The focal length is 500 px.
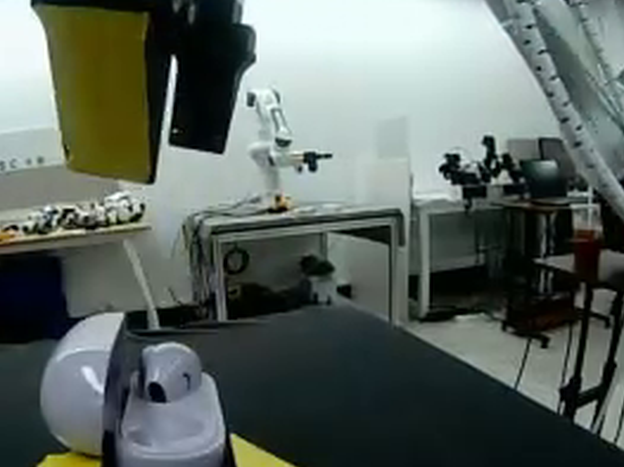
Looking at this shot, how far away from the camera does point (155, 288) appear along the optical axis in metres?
2.974

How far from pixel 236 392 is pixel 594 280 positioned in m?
0.822

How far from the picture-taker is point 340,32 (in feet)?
10.707

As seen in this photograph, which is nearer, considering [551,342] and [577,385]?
[577,385]

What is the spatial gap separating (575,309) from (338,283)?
1677 mm

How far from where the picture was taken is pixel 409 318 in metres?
3.243

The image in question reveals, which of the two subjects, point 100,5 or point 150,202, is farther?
point 150,202

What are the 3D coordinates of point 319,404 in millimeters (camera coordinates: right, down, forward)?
(12, 157, 450)

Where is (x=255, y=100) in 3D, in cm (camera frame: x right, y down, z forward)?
(-30.5, -76.2, 280.2)

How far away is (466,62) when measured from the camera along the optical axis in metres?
3.614

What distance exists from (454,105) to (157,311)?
257.8 centimetres

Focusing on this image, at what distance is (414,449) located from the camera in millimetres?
364

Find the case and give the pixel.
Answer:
[167,451]

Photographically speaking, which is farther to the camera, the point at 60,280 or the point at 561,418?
the point at 60,280

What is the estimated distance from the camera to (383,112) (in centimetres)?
336.9

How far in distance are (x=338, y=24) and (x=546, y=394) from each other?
2598mm

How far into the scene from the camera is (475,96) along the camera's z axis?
3643 mm

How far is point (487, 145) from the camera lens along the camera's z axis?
10.744ft
